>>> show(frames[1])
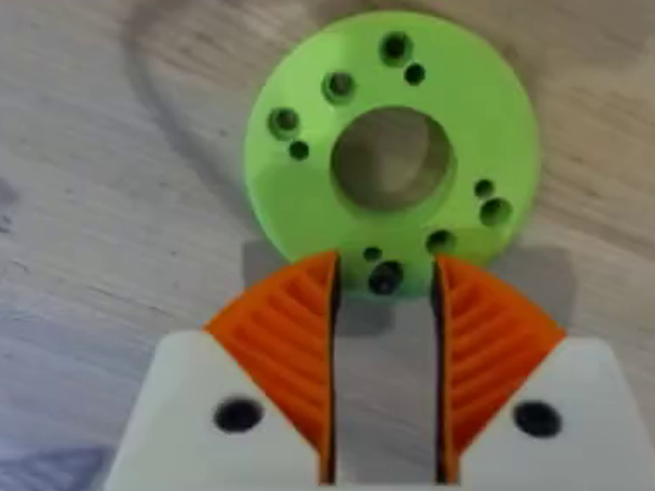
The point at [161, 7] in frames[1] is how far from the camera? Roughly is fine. 0.20 m
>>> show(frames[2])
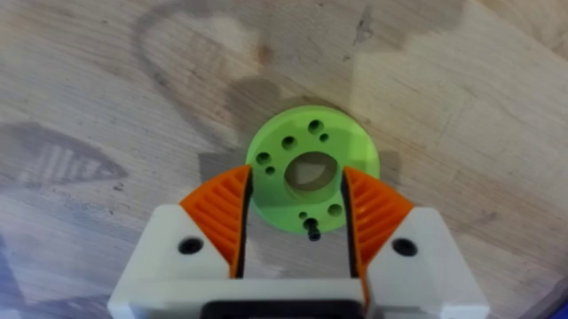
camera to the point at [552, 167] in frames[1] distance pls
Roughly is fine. 0.21 m
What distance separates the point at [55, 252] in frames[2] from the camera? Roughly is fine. 0.24 m
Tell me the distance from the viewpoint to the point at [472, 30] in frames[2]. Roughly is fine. 0.21 m
